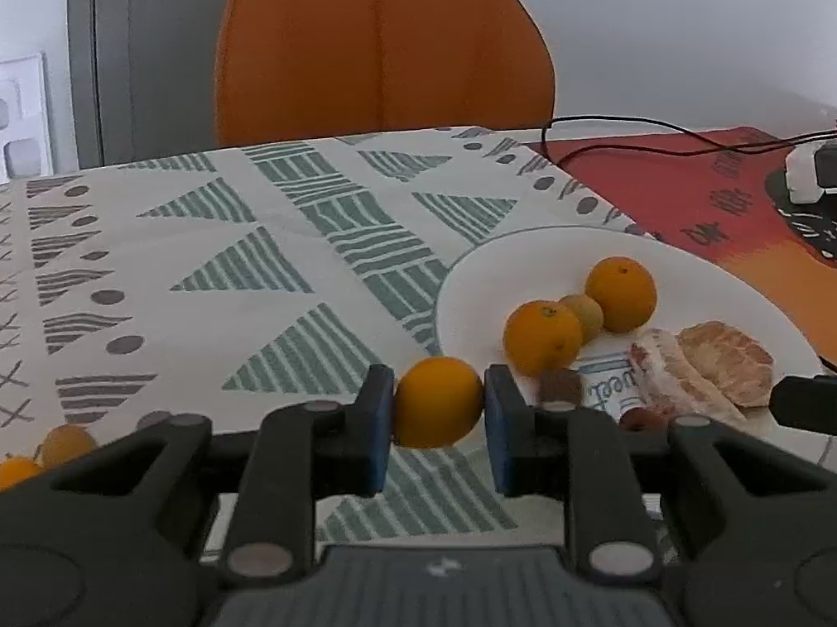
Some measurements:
Moving the white plate seen at <546, 261> away from the photo's centre by pushing: which side is the pusher on, left or right?
left
To centre the white plate seen at <546, 261> in a zoomed-in view, which direction should the view window pan, right or left?
right
